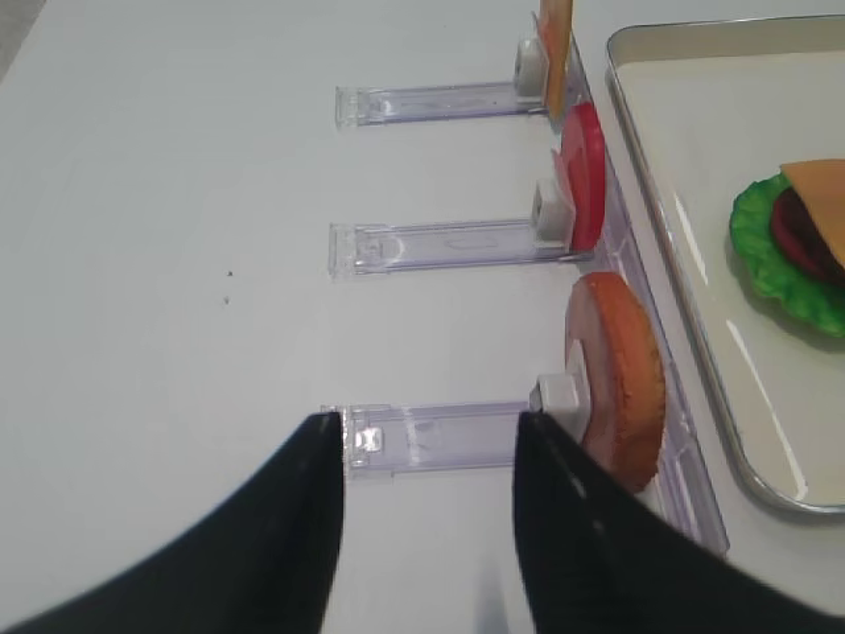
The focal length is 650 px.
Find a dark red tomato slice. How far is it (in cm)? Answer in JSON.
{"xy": [578, 164], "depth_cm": 34.5}
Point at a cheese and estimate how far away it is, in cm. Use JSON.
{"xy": [816, 181], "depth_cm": 35.5}
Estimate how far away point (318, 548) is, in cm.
9.9
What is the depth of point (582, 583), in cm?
7.6
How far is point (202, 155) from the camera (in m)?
0.459
